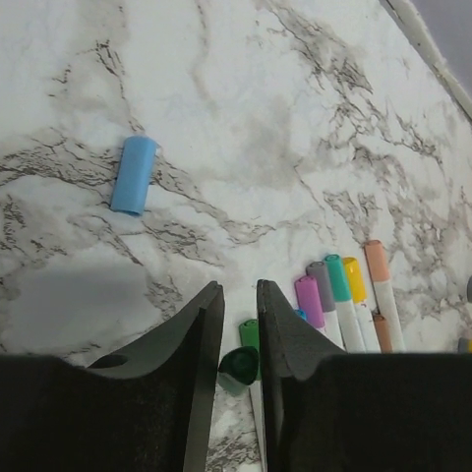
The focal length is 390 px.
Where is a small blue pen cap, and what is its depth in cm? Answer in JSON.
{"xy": [140, 147], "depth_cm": 15.0}
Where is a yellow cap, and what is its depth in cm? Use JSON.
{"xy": [351, 265], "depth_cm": 25.4}
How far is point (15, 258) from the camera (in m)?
0.13
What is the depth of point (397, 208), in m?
0.32
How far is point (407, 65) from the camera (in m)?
0.33
